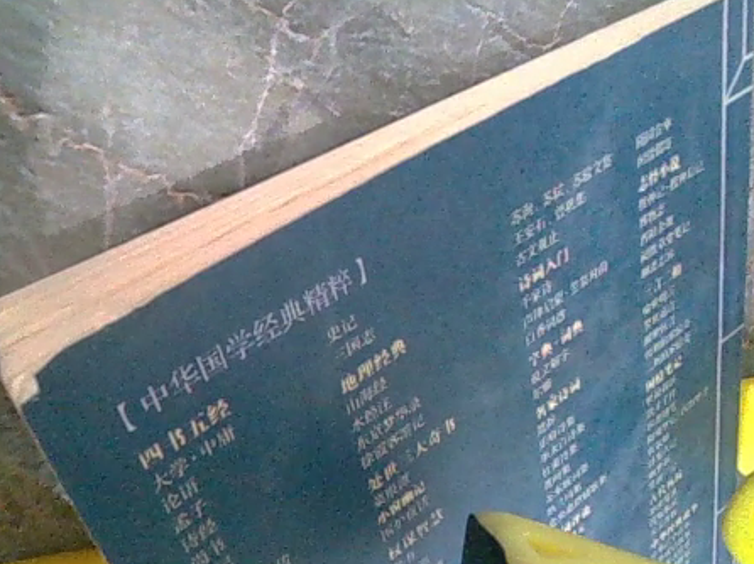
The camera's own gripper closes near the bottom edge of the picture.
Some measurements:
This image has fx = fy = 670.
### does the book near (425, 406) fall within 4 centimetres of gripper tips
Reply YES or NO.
YES

